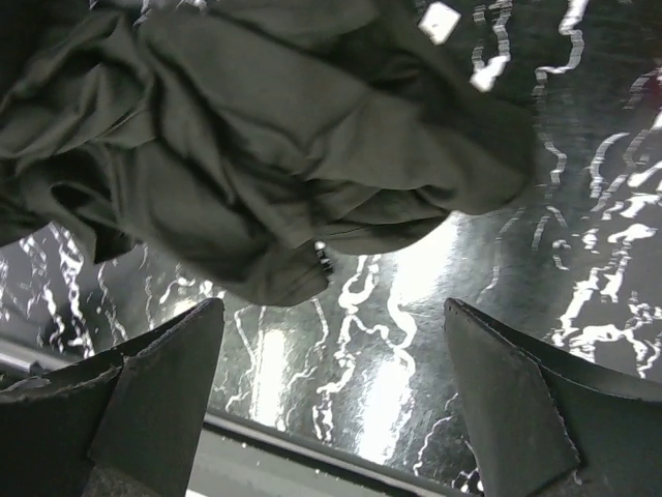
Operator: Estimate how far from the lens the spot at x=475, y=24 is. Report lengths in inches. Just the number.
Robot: 9.1
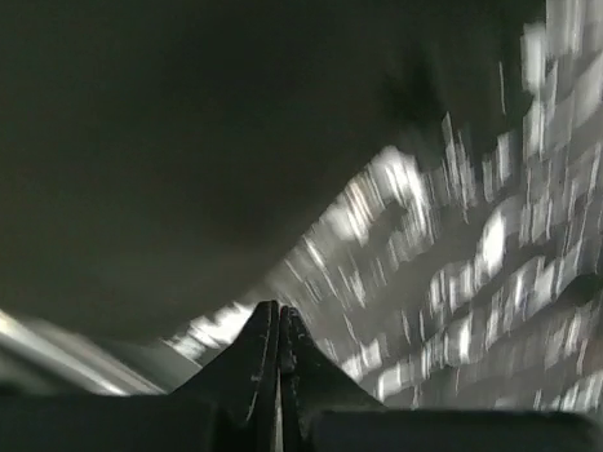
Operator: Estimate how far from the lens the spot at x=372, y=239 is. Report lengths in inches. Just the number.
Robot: 10.2
